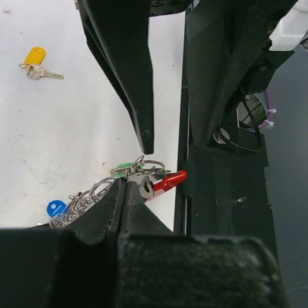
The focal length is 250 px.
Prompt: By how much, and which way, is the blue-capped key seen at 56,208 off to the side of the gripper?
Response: 91 mm to the left

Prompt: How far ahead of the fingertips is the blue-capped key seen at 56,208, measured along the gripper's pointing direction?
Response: 62 mm

